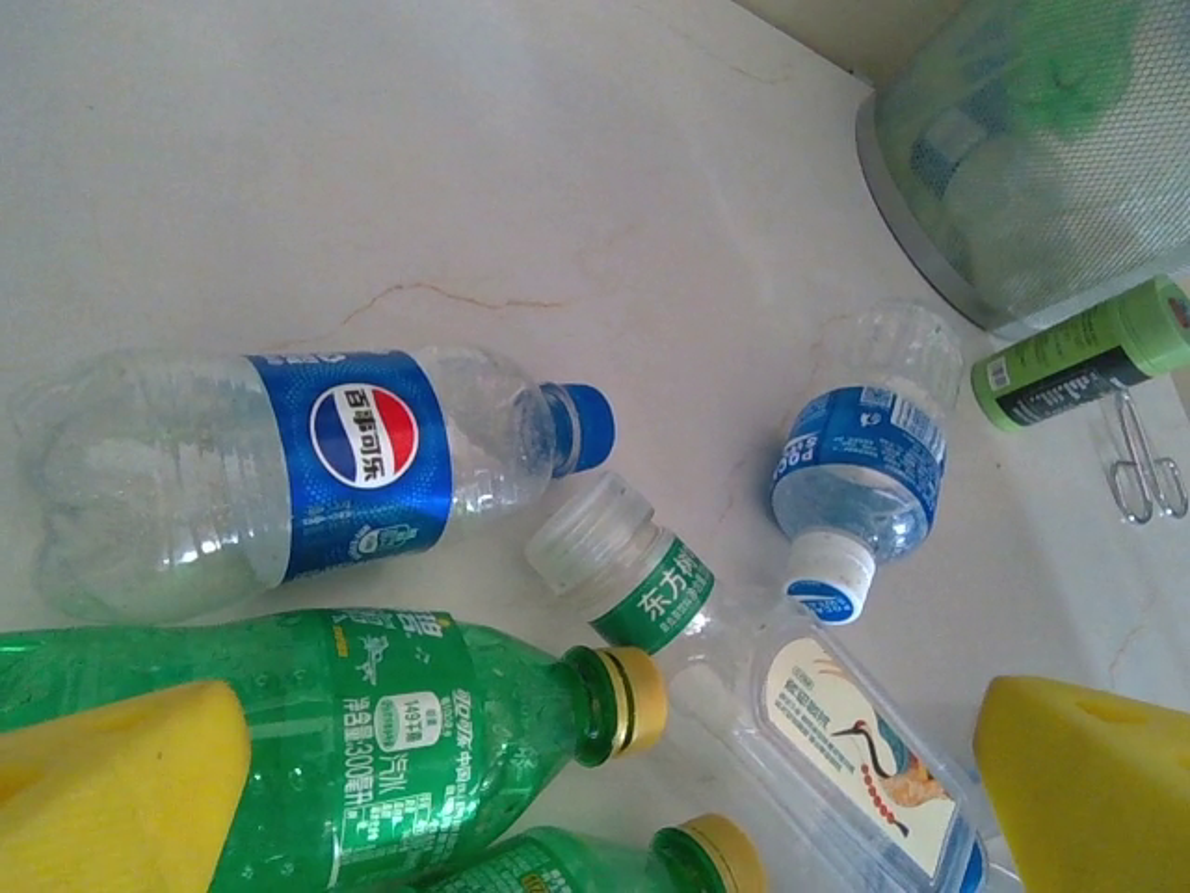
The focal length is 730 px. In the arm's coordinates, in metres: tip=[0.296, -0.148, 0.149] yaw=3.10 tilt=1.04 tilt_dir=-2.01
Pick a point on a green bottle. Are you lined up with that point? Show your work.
Green bottle: at (1129, 339)
Going straight down, the gripper lands at: (413, 754)
Offset right in the image: about 0.352 m
Offset up in the image: about 0.209 m
Image right, in the arm's axes = (cos(yaw), sin(yaw)) = (cos(3.10), sin(3.10)) = (-0.999, 0.042)
Image up, in the arm's axes = (-sin(yaw), cos(yaw)) = (-0.042, -0.999)
Move = offset right * image right + offset up * image up = 0.352 * (-0.999, 0.042) + 0.209 * (-0.042, -0.999) = (-0.360, -0.194) m
New position = tip + move = (0.296, -0.148) + (-0.360, -0.194) = (-0.064, -0.342) m
Distance to move = sqrt((-0.360)^2 + (-0.194)^2) = 0.409 m
Lined up (within 0.02 m)? 0.409 >= 0.02, so no
